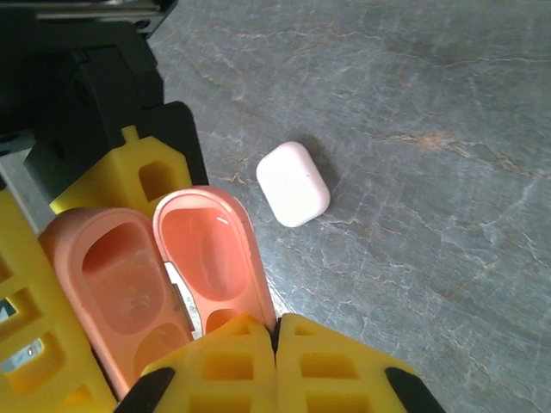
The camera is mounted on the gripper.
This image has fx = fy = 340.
### width of the closed white case?
A. 3.6 inches B. 1.7 inches
B. 1.7 inches

### In terms of depth, which comes first from the camera: the hinged lid or the closed white case?
A. the closed white case B. the hinged lid
B. the hinged lid

